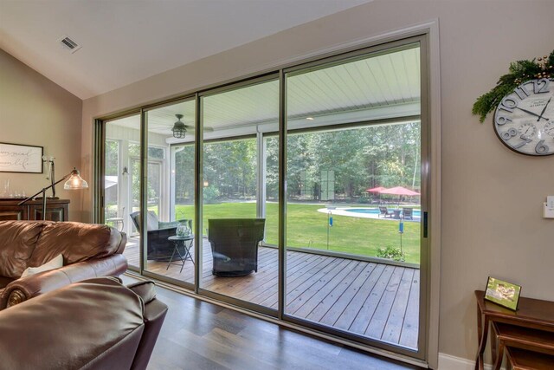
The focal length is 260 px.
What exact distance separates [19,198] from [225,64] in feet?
11.6

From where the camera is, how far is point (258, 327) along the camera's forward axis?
2422 millimetres

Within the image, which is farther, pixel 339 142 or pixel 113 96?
pixel 113 96

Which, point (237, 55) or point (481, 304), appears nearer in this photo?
point (481, 304)

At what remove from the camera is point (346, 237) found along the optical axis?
12.5 feet

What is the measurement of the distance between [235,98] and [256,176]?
100 centimetres

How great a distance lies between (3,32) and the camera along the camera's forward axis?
11.7 ft

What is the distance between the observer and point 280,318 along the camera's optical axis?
99.3 inches

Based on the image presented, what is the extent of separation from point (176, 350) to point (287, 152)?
1.97 meters

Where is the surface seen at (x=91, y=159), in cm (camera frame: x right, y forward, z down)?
(-315, 444, -44)

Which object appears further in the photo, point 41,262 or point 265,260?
point 265,260

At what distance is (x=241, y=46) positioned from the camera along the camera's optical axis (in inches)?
108

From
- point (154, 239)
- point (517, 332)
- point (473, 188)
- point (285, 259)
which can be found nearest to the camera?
point (517, 332)

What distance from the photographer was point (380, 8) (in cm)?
206

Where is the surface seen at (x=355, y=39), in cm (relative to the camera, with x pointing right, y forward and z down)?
(64, 214, -119)

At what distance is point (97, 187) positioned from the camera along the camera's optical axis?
4453mm

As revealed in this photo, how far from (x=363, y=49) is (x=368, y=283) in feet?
8.95

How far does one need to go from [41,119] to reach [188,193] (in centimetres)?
310

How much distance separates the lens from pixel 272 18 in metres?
2.42

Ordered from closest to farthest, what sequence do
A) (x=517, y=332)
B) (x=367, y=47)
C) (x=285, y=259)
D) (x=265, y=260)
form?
1. (x=517, y=332)
2. (x=367, y=47)
3. (x=285, y=259)
4. (x=265, y=260)

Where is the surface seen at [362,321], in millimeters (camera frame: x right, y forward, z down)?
(825, 2529, 1315)

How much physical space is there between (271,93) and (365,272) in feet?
8.85

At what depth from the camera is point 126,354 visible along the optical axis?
2.11 feet
